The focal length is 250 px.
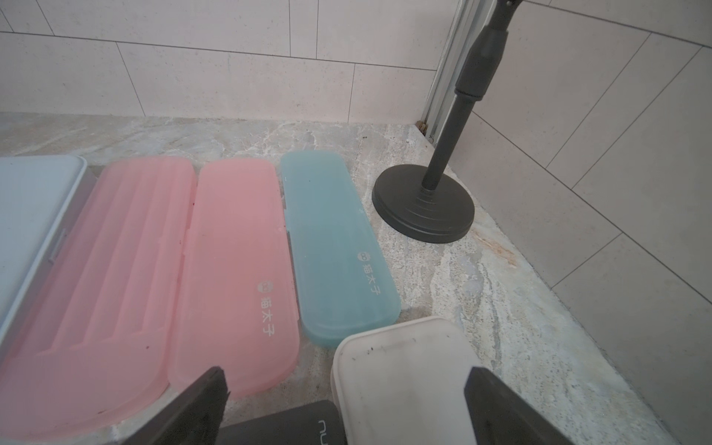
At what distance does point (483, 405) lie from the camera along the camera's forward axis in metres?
0.082

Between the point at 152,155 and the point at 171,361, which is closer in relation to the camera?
the point at 171,361

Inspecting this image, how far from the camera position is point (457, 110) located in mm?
226

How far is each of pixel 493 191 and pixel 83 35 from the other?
1.706 ft

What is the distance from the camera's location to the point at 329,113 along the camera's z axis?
423 mm

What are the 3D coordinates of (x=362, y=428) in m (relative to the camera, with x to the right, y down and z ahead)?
(0.009, 0.100, 0.137)

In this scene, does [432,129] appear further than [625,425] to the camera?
Yes

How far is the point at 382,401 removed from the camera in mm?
148

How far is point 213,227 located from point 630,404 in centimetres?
33.8

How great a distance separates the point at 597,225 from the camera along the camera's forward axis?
0.231 m

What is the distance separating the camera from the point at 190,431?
72 mm

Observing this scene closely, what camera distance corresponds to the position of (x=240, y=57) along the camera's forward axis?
13.62 inches

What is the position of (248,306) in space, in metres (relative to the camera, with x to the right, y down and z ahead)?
(-0.068, 0.048, 0.173)

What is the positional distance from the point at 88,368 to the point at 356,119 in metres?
0.410

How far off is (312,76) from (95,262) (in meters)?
0.348

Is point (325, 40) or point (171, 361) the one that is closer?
point (171, 361)

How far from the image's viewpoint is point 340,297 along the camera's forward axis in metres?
0.188

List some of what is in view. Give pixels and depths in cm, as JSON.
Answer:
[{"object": "black case", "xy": [285, 424], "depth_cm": 12.7}, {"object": "white case", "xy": [399, 377], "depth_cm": 15.6}]
